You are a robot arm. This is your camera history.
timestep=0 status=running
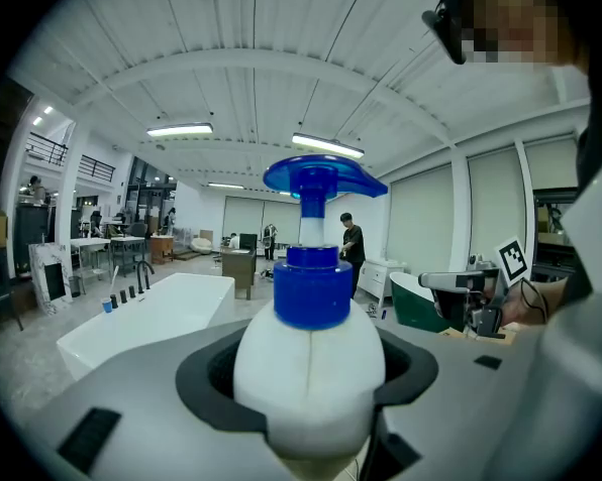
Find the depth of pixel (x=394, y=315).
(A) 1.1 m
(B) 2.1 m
B
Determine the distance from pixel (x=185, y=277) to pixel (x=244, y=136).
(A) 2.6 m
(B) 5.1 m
A
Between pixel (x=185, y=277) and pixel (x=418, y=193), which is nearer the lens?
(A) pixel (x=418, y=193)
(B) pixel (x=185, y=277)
B
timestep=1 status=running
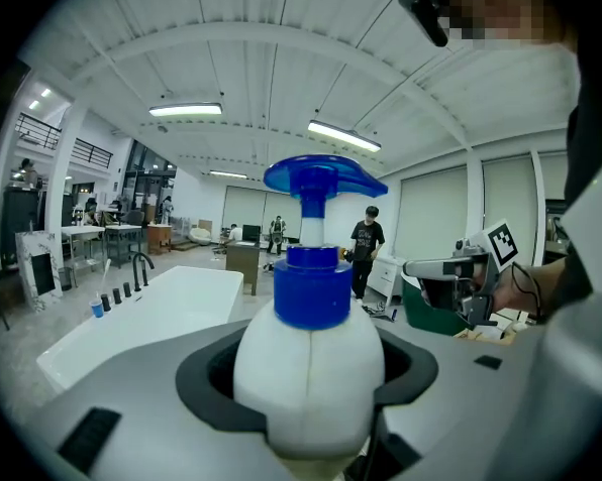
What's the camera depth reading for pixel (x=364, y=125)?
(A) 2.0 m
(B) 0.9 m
A
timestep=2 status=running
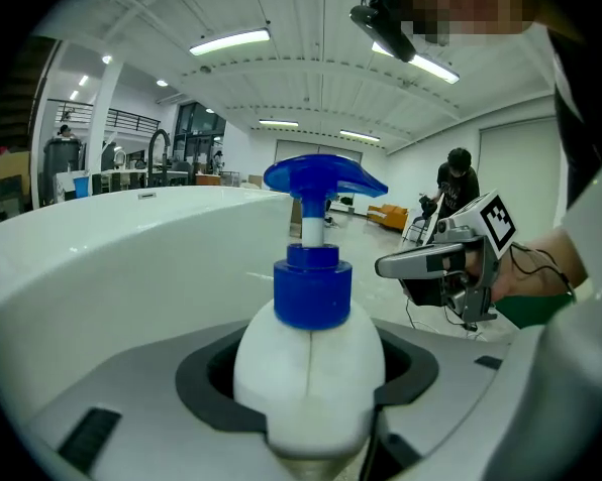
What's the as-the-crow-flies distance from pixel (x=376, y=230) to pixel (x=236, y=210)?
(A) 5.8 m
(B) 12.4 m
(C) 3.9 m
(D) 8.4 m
C
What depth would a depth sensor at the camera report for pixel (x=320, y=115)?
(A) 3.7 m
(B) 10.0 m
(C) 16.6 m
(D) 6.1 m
A
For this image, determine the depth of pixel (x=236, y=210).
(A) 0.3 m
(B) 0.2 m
A
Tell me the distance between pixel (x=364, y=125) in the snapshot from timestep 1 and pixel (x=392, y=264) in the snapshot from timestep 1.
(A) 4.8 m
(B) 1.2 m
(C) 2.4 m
C
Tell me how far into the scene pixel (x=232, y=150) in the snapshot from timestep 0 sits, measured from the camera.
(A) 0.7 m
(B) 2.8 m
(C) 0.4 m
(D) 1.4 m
B
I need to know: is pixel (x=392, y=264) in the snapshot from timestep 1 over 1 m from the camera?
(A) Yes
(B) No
A
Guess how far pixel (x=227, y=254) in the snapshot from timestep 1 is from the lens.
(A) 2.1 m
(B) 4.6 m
A
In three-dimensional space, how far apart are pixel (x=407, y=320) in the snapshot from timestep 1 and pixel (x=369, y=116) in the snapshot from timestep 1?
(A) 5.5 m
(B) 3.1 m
B
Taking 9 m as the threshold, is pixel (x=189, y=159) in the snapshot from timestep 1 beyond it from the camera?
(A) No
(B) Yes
A
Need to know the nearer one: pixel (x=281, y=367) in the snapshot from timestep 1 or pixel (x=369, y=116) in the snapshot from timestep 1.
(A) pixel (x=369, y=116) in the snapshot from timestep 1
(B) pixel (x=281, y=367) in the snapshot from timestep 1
B
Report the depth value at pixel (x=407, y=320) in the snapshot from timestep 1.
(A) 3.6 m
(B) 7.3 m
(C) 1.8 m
C
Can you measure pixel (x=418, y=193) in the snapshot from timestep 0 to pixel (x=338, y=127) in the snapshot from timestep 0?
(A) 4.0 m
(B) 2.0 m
B
